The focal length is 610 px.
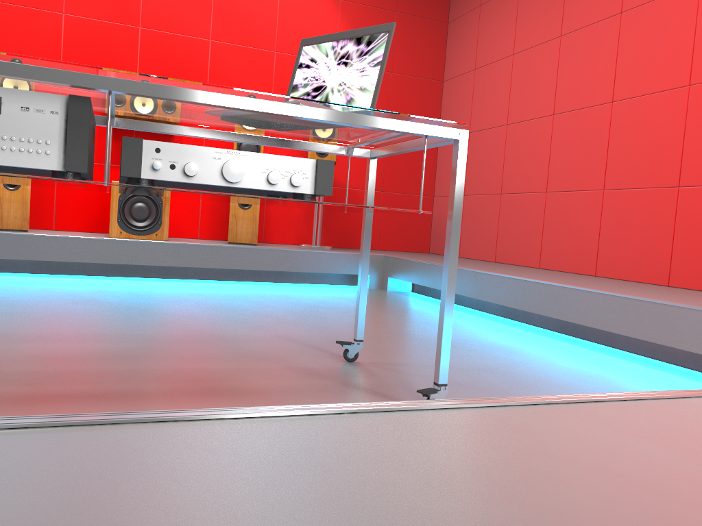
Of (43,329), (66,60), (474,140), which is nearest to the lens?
(43,329)

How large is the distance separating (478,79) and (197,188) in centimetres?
382

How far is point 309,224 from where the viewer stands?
4.96 m

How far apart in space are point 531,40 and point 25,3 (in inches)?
136

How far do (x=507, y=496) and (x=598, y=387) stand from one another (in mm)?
1580

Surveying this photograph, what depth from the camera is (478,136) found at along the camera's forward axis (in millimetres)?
4731

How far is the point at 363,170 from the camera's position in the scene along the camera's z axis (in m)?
5.09

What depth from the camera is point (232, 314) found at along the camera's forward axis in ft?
8.99

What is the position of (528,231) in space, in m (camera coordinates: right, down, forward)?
(1.20, -0.22, 4.11)

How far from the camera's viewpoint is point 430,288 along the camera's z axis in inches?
162

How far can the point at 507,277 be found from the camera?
9.80ft

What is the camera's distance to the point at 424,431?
1.81 ft

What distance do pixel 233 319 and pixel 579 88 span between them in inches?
101

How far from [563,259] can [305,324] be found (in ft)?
6.38

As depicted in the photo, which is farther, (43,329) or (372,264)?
(372,264)

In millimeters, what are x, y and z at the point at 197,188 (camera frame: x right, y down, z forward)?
(-376, -182, 1483)

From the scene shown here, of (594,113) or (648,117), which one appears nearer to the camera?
(648,117)

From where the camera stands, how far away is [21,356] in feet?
5.60

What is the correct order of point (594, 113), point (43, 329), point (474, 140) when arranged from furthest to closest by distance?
point (474, 140) > point (594, 113) > point (43, 329)

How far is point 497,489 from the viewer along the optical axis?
438 millimetres

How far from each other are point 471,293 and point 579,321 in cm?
82

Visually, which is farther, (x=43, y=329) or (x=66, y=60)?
(x=66, y=60)

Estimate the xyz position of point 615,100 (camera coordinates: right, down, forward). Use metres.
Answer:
(1.50, -0.92, 3.44)
